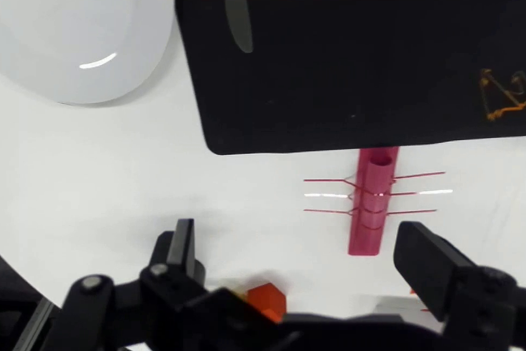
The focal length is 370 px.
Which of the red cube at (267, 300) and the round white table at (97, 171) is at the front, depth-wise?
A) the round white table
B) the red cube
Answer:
A
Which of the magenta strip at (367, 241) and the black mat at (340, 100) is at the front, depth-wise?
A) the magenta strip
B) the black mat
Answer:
B
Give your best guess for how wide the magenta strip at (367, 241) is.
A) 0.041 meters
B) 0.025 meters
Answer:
A
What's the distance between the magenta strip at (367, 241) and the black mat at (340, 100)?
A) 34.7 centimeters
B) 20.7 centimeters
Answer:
B
